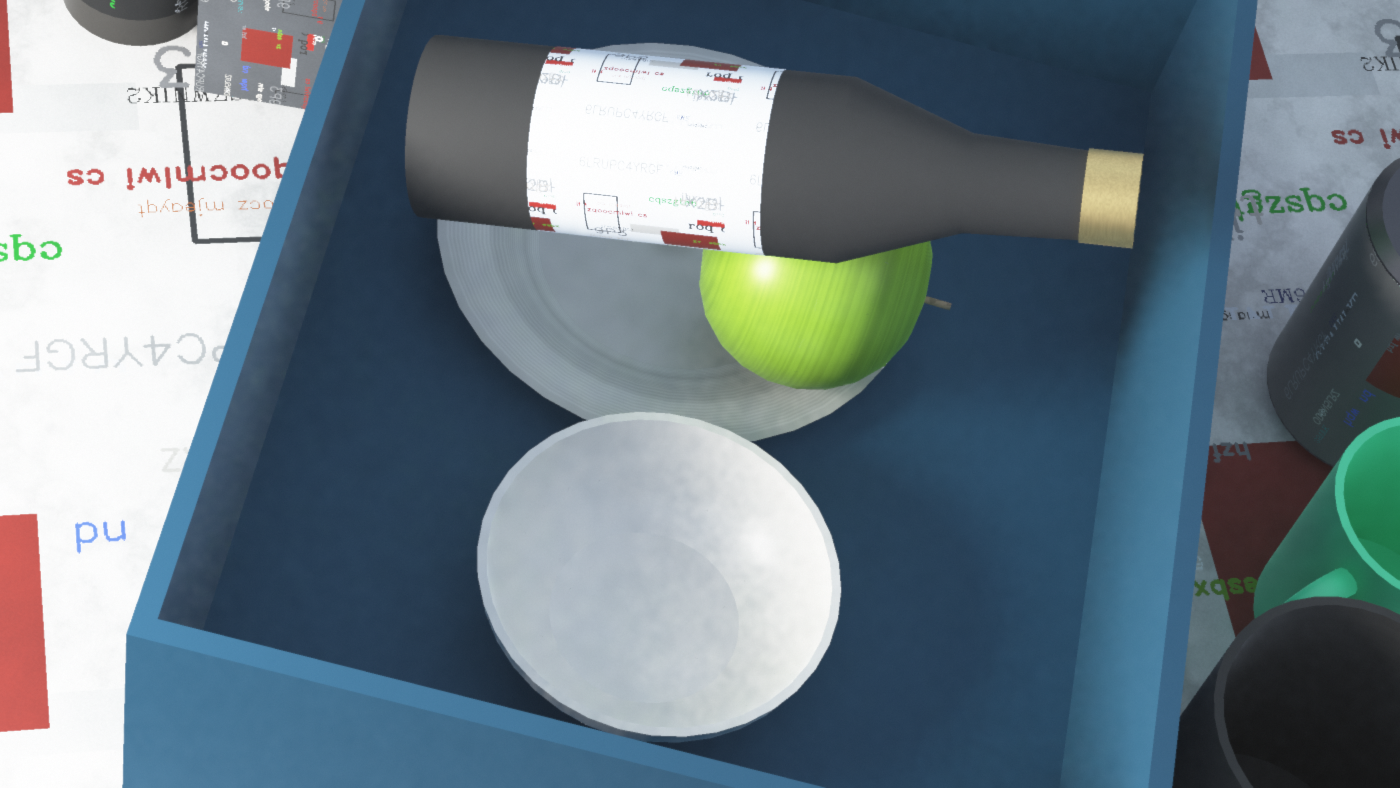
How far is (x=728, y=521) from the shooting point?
99.8 cm

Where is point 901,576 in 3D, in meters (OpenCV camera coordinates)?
(0.069, 0.063, 1.013)

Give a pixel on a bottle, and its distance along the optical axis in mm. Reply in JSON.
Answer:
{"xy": [731, 157], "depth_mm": 922}

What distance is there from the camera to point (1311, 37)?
1184mm

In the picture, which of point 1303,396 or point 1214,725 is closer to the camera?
point 1214,725

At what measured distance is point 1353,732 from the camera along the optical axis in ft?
3.154

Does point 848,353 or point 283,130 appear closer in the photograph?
point 848,353

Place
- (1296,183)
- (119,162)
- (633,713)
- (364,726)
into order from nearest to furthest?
1. (364,726)
2. (633,713)
3. (119,162)
4. (1296,183)

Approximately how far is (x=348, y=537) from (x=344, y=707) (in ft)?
0.512

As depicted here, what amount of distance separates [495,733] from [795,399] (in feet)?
0.779

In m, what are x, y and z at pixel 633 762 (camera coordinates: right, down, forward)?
(-0.019, 0.103, 0.829)

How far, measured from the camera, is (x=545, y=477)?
0.980m

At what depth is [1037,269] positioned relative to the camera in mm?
1094

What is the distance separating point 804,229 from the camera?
92.7 centimetres

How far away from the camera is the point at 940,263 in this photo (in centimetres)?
108.8

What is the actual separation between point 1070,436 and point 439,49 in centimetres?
27.3

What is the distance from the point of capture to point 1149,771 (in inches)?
33.72

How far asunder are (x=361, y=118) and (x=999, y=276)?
9.47 inches
